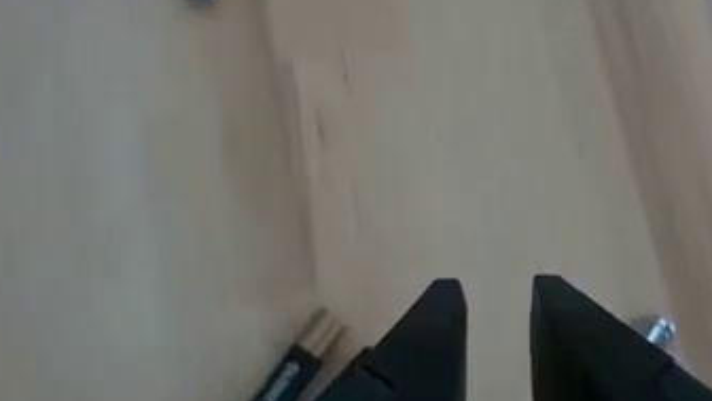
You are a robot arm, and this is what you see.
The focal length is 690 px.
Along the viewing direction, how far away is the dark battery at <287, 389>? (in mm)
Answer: about 191 mm
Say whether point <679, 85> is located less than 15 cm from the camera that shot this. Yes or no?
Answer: no
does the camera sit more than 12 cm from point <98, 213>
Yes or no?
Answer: yes
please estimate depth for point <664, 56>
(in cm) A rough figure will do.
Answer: about 24 cm
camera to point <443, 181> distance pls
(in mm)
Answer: about 220 mm
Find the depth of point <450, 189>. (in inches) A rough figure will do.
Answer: about 9 in
